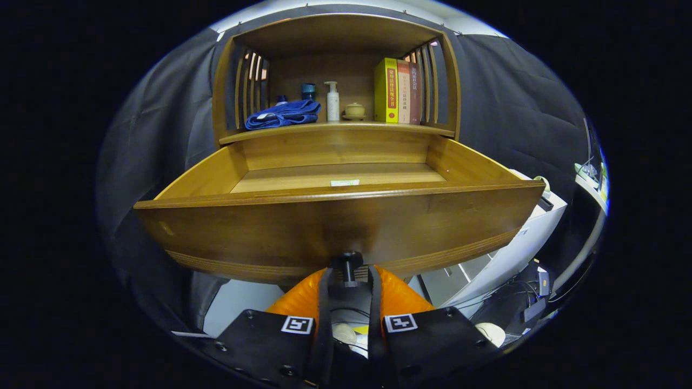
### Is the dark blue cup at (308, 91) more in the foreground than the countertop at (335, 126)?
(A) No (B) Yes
A

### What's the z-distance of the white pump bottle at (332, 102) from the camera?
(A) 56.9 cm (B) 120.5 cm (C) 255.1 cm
A

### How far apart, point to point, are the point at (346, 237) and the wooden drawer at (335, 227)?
1.5 cm.

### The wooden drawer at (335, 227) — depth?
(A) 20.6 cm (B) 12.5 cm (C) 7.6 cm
B

